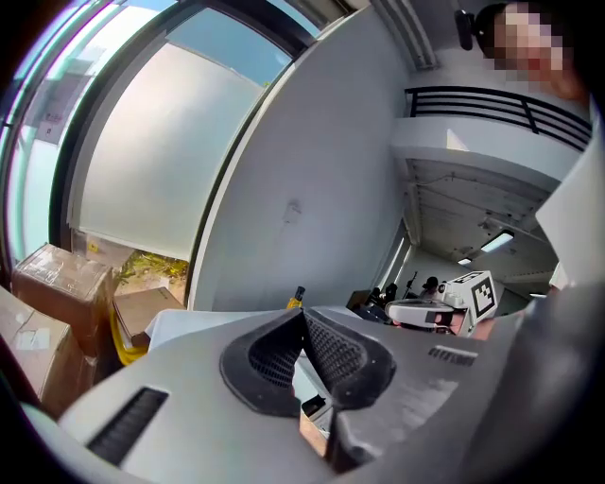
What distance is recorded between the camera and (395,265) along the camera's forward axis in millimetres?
3567

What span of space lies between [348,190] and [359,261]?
0.811 m

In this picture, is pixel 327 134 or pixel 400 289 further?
pixel 400 289

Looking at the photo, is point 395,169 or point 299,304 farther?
point 395,169

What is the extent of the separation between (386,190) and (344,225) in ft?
2.626

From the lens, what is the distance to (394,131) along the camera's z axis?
3.858ft

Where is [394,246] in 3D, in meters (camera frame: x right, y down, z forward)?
(2.125, 0.129, 2.987)

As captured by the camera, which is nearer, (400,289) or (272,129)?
(272,129)

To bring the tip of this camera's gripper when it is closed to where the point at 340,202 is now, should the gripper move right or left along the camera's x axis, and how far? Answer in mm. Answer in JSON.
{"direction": "right", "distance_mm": 263}

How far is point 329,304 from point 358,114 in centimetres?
170.4

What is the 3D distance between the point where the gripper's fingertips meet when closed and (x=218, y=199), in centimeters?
61.5

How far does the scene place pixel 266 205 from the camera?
655 millimetres

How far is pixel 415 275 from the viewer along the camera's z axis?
4013 millimetres

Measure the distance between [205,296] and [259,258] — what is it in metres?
0.329

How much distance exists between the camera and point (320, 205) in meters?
0.876

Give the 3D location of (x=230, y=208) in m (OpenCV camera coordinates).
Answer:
(-0.306, -0.136, 0.553)

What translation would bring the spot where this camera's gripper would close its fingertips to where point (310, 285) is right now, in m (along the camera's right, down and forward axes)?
(0.049, 0.287, 0.955)

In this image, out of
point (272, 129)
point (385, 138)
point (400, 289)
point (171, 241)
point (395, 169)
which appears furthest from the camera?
point (400, 289)

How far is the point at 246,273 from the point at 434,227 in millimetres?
4214

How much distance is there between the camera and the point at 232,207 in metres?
0.556

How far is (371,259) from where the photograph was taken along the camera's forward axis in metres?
1.691

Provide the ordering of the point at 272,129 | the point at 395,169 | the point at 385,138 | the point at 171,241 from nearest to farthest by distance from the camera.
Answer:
the point at 272,129, the point at 171,241, the point at 385,138, the point at 395,169

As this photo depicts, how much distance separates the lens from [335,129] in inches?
29.69

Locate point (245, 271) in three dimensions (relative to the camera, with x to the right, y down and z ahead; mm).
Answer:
(-296, 159, 692)

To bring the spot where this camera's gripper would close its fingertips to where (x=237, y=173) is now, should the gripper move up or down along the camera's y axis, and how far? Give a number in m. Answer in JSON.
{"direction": "up", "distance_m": 0.330}

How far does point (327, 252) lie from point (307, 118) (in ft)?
2.896

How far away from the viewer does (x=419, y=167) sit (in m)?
1.486
